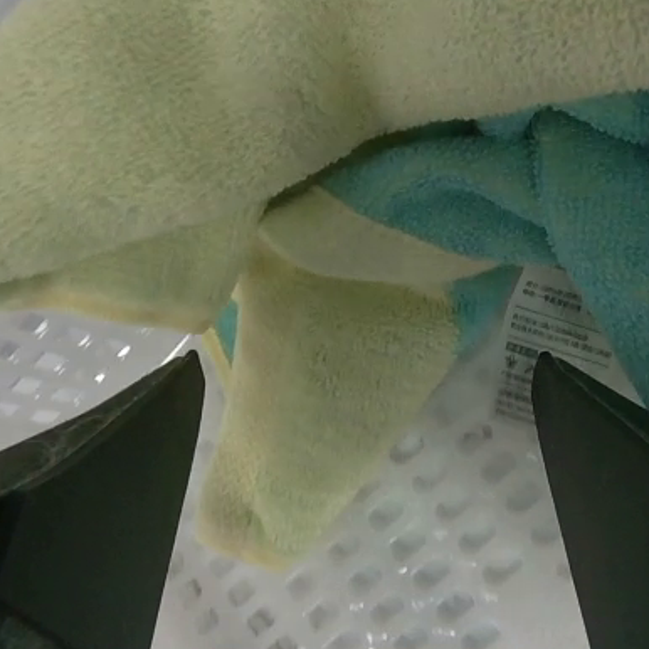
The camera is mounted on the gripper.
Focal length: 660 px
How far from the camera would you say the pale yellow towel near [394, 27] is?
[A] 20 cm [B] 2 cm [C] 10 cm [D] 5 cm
[C] 10 cm
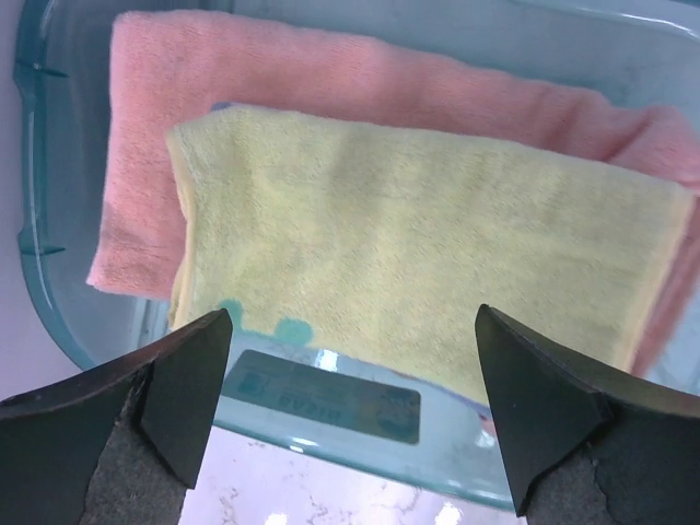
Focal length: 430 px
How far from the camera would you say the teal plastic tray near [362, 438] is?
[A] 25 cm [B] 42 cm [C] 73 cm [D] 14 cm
[A] 25 cm
